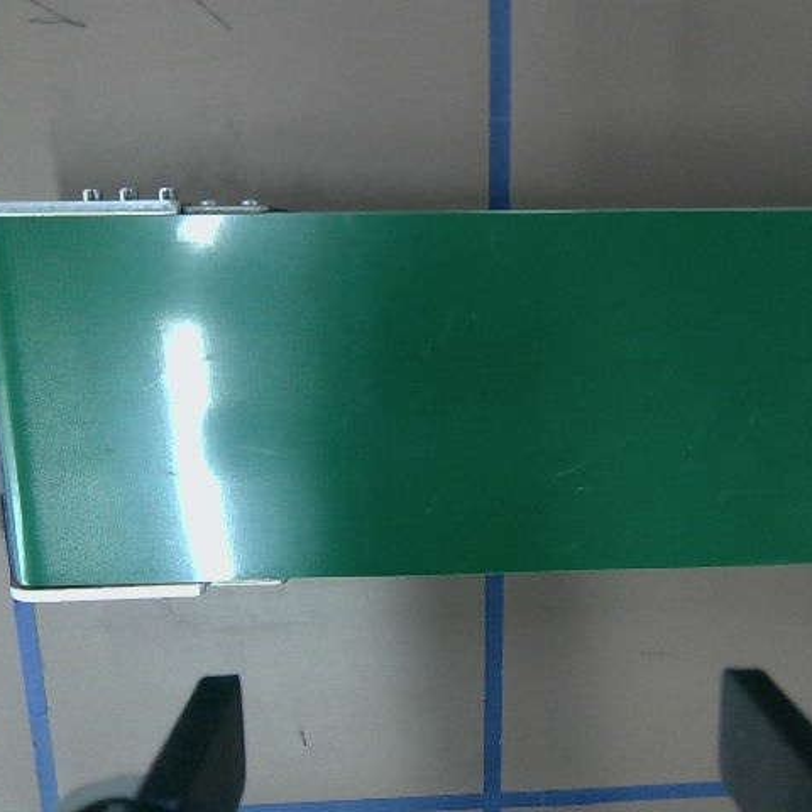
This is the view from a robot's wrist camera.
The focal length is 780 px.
- the green conveyor belt at pixel (511, 391) depth (from camera): 12.6 in
- lateral correction for the green conveyor belt at pixel (511, 391): Right
- the green conveyor belt at pixel (511, 391) offset above or below gripper aim (wrist camera): Up 1.9 in
